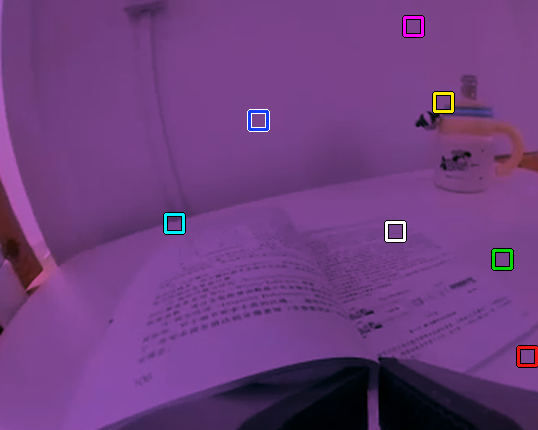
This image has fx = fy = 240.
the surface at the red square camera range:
3.4 inches
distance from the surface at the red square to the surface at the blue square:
24.8 inches
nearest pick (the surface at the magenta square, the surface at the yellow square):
the surface at the magenta square
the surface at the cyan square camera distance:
21.7 inches
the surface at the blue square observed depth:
23.2 inches
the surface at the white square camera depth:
11.5 inches
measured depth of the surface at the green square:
6.9 inches
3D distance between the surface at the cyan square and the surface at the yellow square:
33.0 inches
